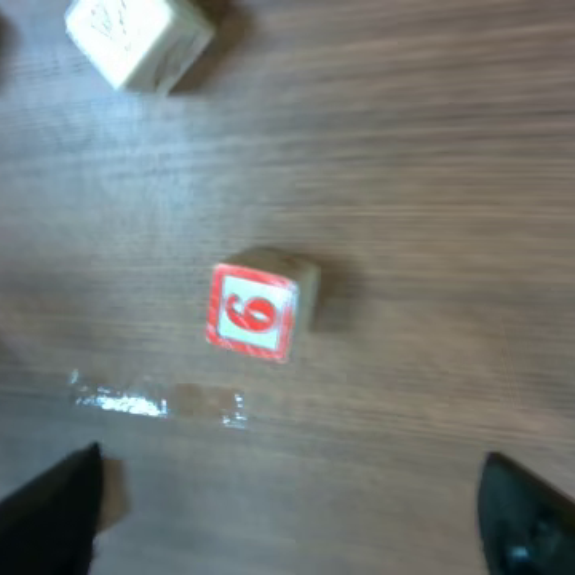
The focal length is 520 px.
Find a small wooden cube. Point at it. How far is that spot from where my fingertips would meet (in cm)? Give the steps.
Where the fingertips would meet: pixel (289, 476), depth ≈ 9.5 cm
Small wooden cube: pixel (141, 39), depth ≈ 17.3 cm
Forward = object depth − fingertip depth = 17.3 − 9.5 = 7.8 cm
Right of the fingertips ≈ -5.0 cm
Down from the fingertips ≈ -11.8 cm
Straight-line distance = √(forward² + right² + down²) = √(7.8² + (-5.0)² + (-11.8)²) = 15.0 cm
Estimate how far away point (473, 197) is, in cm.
18.1
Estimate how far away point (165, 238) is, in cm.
22.0
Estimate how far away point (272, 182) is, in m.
0.201
